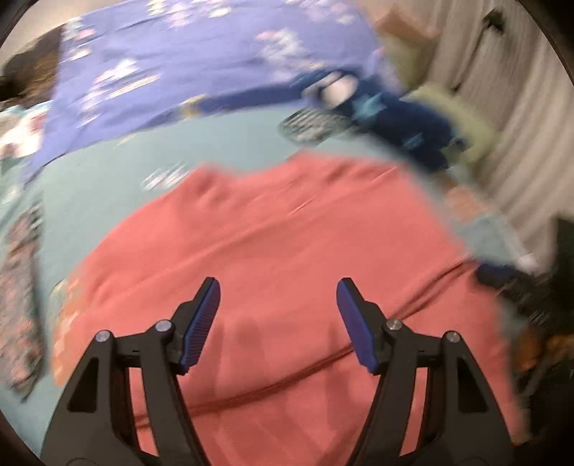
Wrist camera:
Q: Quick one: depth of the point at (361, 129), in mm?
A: 333 mm
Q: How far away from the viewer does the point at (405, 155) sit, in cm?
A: 29.3 cm
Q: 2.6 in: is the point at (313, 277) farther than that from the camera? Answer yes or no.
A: yes
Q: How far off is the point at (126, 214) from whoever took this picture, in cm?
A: 18.1 cm
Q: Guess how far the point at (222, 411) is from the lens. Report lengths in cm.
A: 9.7 cm
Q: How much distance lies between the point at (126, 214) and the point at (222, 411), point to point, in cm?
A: 18.9 cm
